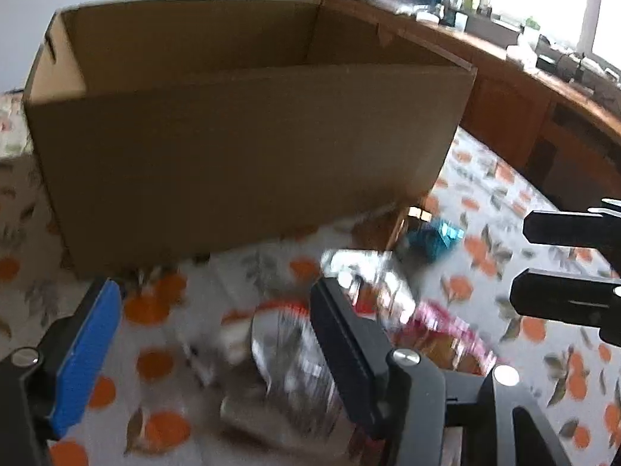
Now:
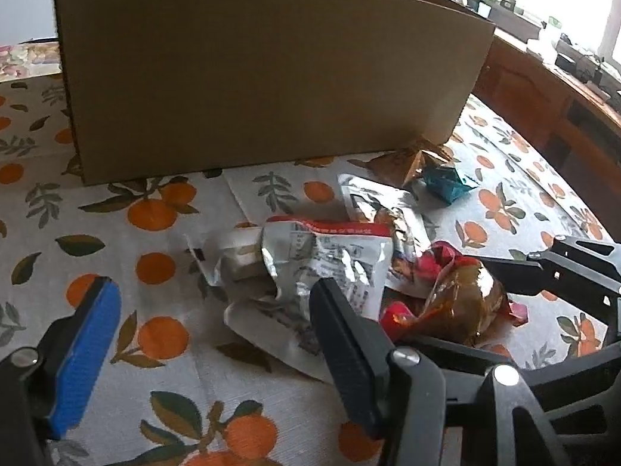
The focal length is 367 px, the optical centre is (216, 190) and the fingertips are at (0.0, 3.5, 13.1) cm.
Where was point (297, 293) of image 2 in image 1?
[286, 387]
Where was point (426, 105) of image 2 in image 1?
[407, 163]
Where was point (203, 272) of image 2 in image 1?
[198, 369]
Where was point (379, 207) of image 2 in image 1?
[362, 282]
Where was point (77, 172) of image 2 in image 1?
[69, 267]
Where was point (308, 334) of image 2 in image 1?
[298, 419]
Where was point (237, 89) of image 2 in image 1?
[214, 185]
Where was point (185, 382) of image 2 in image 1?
out of view
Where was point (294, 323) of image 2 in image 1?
[285, 411]
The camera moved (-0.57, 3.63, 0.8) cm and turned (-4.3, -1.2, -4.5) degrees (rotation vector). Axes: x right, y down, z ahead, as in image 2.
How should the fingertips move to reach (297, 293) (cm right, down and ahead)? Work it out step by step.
Match in image 1: (286, 387)
Lens distortion: too large to triangulate
Depth by eye ≈ 14.3 cm
Right of the camera ≈ 3.3 cm
Down from the camera ≈ 4.2 cm
Offset = (right, down, depth) - fingertips = (3.3, 4.2, 14.3) - (0.0, 3.5, 13.1) = (3.3, 0.7, 1.2) cm
Between the fingers? maybe
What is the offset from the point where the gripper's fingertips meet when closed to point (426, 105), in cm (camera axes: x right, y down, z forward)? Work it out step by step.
Match in image 1: (407, 163)
Lens distortion: too large to triangulate
Depth by eye ≈ 23.8 cm
Right of the camera ≈ 15.7 cm
Down from the camera ≈ -6.4 cm
Offset = (right, down, depth) - fingertips = (15.7, -6.4, 23.8) - (0.0, 3.5, 13.1) = (15.7, -9.9, 10.7) cm
Between the fingers? no
